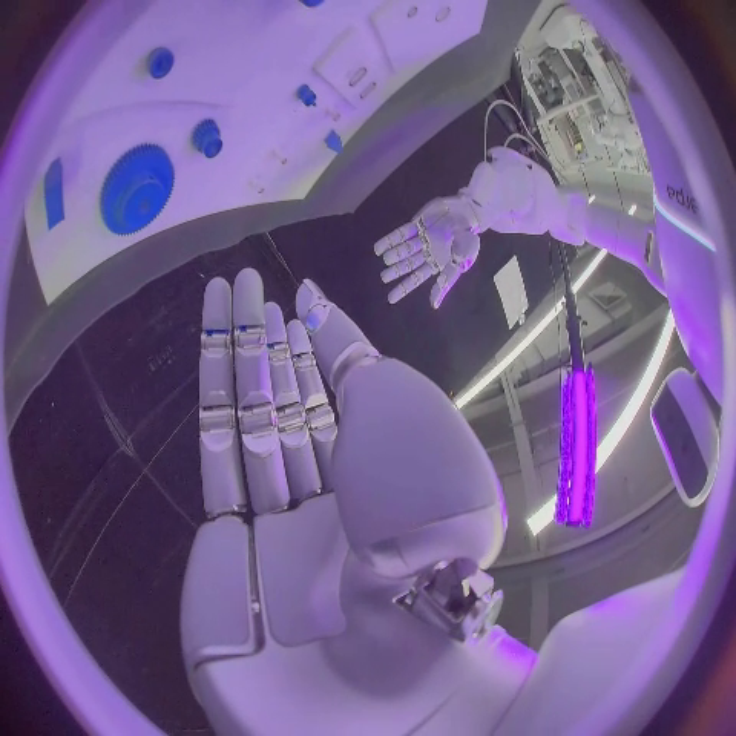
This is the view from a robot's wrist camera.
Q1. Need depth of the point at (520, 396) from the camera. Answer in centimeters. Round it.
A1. 247 centimeters

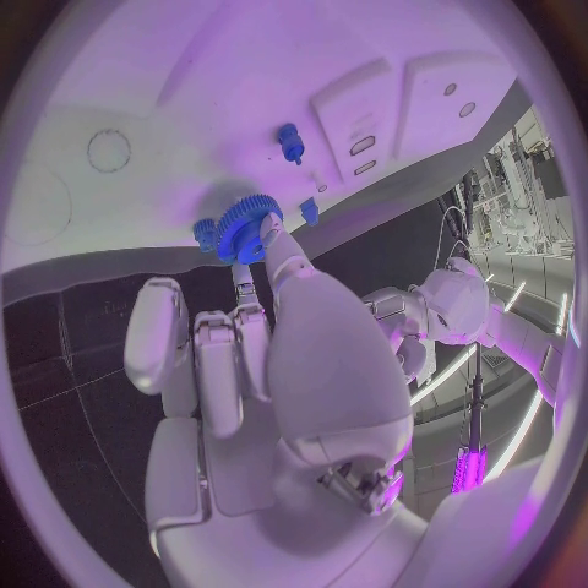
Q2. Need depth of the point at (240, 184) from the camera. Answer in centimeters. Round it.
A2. 12 centimeters

